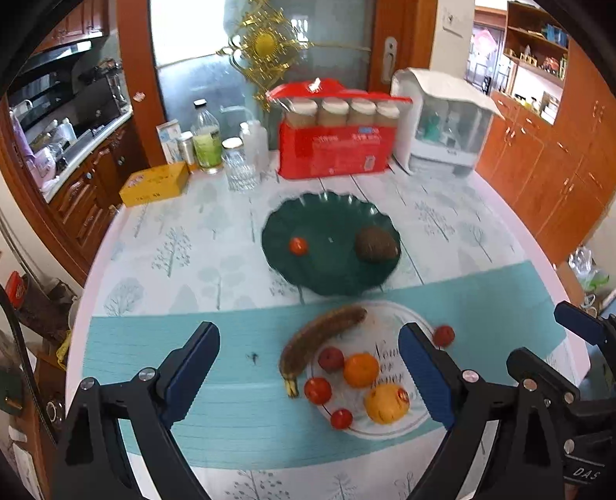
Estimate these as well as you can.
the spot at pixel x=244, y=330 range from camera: 31.6 centimeters
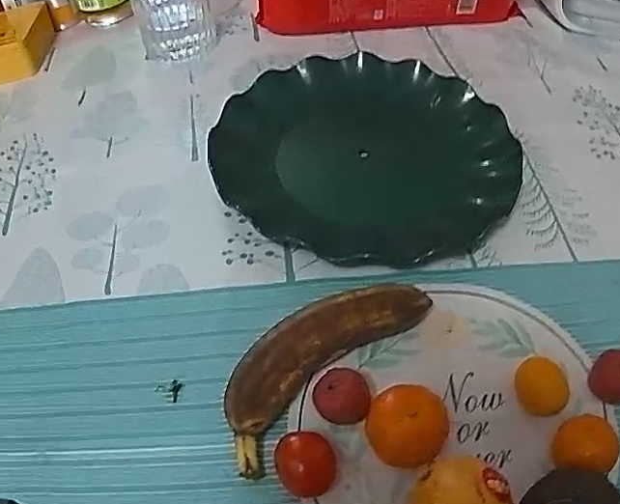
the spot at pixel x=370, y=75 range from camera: 51.8 centimeters
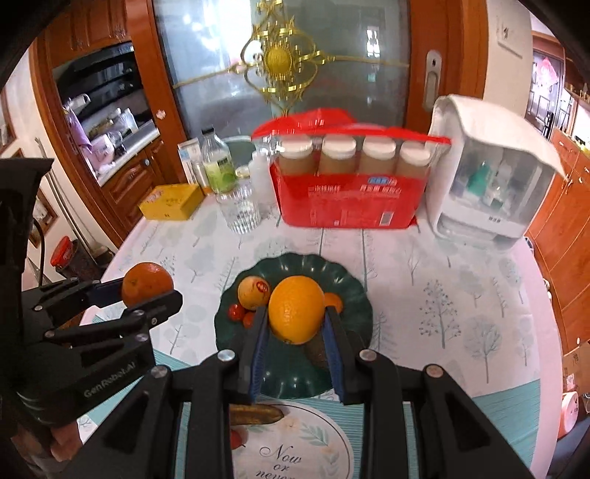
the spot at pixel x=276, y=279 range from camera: 38.5 centimeters
